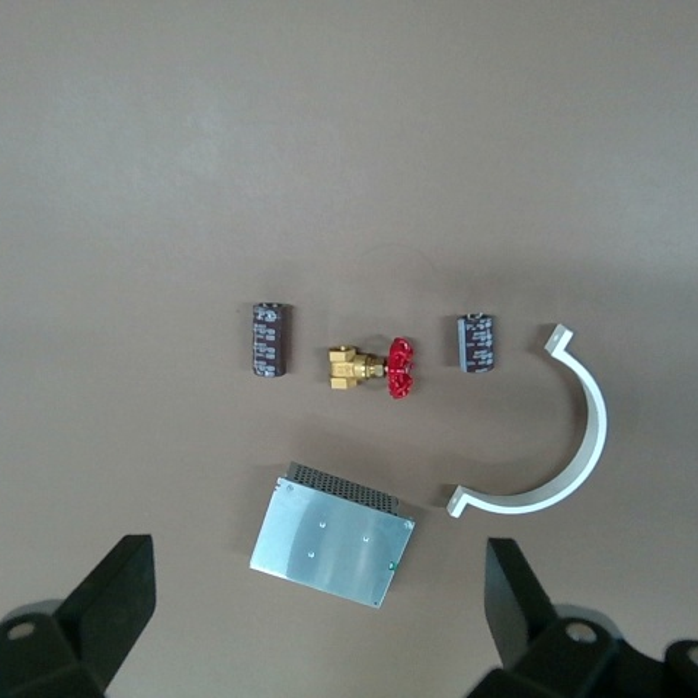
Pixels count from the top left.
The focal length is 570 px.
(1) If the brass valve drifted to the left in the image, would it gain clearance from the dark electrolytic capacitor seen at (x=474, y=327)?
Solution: yes
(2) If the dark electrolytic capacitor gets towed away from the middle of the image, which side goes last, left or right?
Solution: left
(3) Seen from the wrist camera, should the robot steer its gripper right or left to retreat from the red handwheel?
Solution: left
